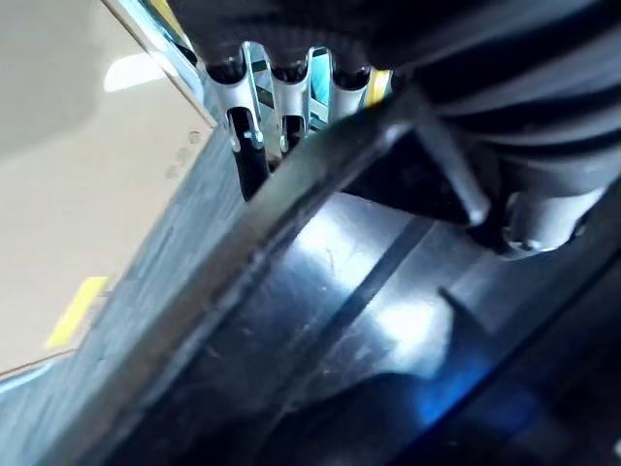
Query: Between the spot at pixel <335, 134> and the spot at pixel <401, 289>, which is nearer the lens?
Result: the spot at pixel <335, 134>
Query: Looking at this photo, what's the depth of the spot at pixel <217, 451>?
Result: about 8.7 centimetres
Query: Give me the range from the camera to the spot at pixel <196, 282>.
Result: about 7.6 centimetres
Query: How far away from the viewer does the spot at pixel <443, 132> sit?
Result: about 7.0 centimetres
